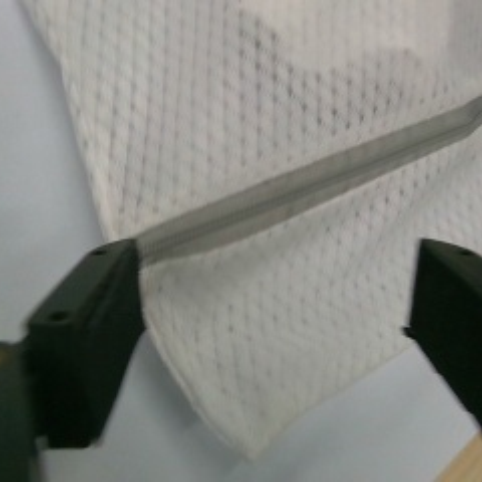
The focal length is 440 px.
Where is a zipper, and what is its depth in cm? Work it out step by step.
Pixel: (350, 171)
Opposite edges: (350, 148), (364, 181)
Size in pixels = √((364 - 350)² + (181 - 148)²) = 36 px
Actual size ≈ 1.5 cm
Distance = focal length · actual size / size in pixels = 440 · 1.5 / 36 = 18.3 cm
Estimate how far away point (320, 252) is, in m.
0.17
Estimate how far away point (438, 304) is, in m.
0.09
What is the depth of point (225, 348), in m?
0.14
